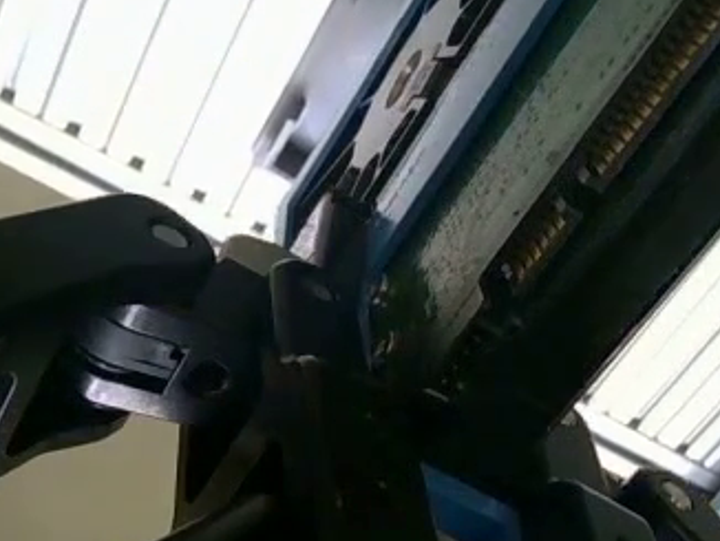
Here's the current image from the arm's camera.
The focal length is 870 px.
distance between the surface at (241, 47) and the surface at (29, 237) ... 410 mm
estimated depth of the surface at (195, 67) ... 491 mm
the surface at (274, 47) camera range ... 484 mm
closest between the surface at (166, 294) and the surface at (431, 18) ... The surface at (166, 294)
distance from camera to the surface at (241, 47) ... 485 mm
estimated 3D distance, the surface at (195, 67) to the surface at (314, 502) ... 445 mm
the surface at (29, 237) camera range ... 93 mm
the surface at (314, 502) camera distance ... 76 mm
